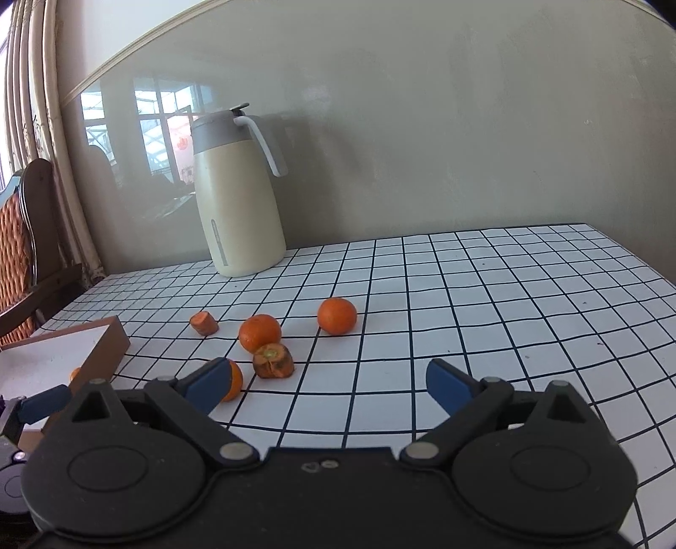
1. To pick up the orange at 336,315, how wide is it across? Give it in centimetres. Format: JSON
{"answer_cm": 3.9}
